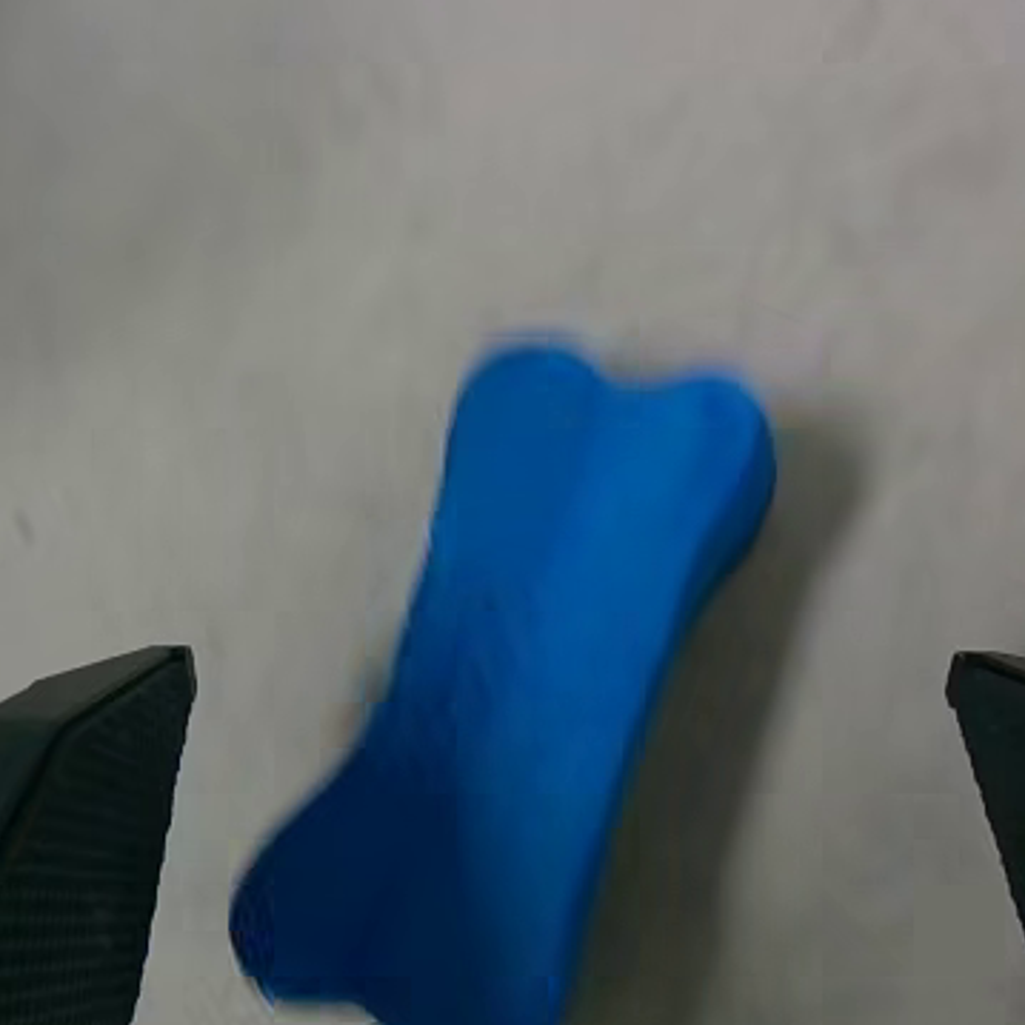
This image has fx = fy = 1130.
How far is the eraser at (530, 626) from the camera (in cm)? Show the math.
Actual size ≈ 6.6 cm
Edges: (373, 1017), (631, 379)
Apparent size = sqrt((631 - 373)^2 + (1017 - 379)^2) = 688 px
Depth = focal length * actual size / apparent size = 1130 * 6.6 / 688 = 10.8 cm
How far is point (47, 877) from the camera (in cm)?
6.9
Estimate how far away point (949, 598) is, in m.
0.111
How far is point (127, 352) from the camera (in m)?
0.146
